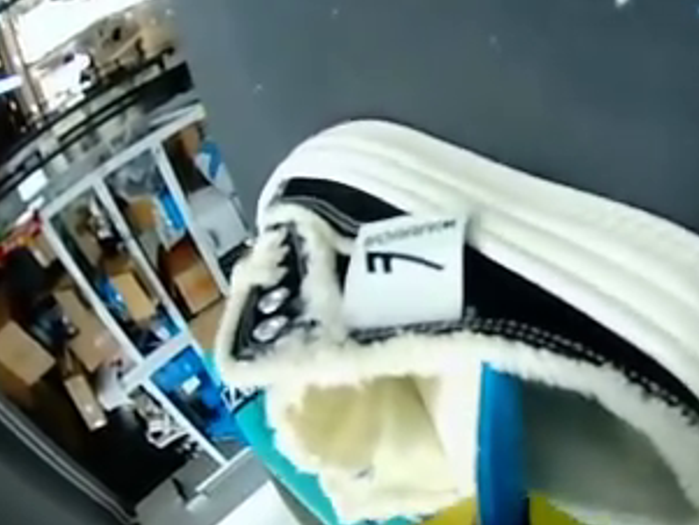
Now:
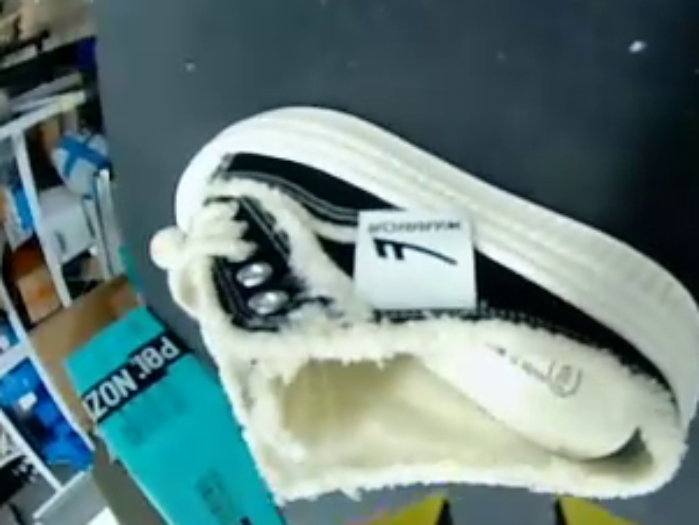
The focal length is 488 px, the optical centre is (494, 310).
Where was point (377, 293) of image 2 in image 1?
[361, 312]
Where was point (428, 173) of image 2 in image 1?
[449, 169]
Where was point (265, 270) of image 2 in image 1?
[283, 295]
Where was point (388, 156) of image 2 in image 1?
[413, 159]
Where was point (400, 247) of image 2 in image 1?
[389, 258]
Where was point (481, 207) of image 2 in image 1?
[498, 200]
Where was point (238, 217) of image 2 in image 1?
[284, 242]
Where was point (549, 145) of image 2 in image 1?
[563, 126]
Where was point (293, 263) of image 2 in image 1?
[305, 286]
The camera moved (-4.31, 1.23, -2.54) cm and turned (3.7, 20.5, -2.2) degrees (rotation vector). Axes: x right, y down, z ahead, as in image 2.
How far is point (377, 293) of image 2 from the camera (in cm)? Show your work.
Match in image 1: (361, 312)
Lens distortion: small
With the camera's turn undone = (361, 312) rotated by (-3.7, -20.5, 2.2) degrees = (141, 337)
Disparity in x = 141 - 377 = -236 px
Pixels from centre = 141 - 494 = -353 px
Depth = (focal length * move right - pixels from centre * move ahead) / disparity = (488 * (-4.31) - (-353) * (-2.54)) / (-236) = (-2103.28 - 896.62) / (-236) = -2999.9 / (-236) = 12.7 cm
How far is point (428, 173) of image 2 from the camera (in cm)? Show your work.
Match in image 1: (449, 169)
Lens distortion: small
With the camera's turn undone = (449, 169) rotated by (-3.7, -20.5, 2.2) degrees = (267, 185)
Disparity in x = 267 - 428 = -161 px
Pixels from centre = 267 - 494 = -227 px
Depth = (focal length * move right - pixels from centre * move ahead) / disparity = (488 * (-4.31) - (-227) * (-2.54)) / (-161) = (-2103.28 - 576.58) / (-161) = -2679.86 / (-161) = 16.6 cm
